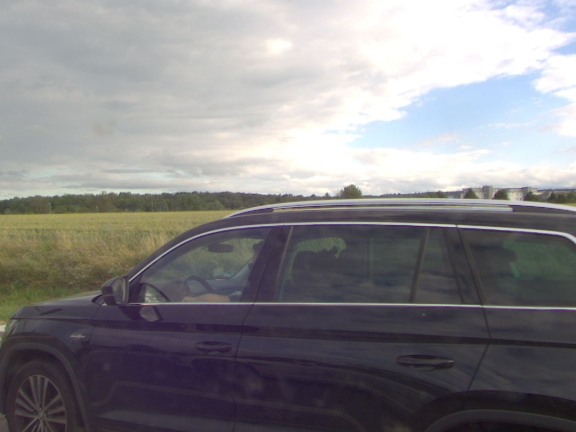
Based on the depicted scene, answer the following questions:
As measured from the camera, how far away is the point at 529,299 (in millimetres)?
2037

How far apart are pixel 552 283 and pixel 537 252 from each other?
0.17 meters

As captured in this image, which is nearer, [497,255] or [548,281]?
[548,281]

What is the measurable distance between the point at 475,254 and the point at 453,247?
88 millimetres

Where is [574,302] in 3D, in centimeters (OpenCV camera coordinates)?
(102, 31, 200)

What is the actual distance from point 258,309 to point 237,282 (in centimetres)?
32

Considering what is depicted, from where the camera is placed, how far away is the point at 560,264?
7.17 ft

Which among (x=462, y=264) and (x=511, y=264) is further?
(x=462, y=264)

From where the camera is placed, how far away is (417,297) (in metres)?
2.44

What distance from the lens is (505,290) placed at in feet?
7.49

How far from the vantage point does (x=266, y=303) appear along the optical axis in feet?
13.3

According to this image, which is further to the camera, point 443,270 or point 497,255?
point 443,270

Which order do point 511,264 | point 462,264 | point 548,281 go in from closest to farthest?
point 548,281 → point 511,264 → point 462,264

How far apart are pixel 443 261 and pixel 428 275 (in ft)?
0.31

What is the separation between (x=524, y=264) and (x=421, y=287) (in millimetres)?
426

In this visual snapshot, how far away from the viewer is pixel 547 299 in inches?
83.7

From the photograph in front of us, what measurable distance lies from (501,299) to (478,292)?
14 centimetres

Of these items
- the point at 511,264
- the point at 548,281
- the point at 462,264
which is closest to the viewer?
the point at 548,281

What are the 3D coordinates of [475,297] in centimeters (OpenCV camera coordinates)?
(74, 32, 218)

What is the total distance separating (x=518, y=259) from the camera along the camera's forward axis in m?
2.28

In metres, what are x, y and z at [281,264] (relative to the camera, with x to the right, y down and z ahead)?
(-0.04, 0.25, 2.71)

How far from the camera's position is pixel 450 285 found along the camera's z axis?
2.37 metres

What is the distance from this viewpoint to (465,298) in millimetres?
2273
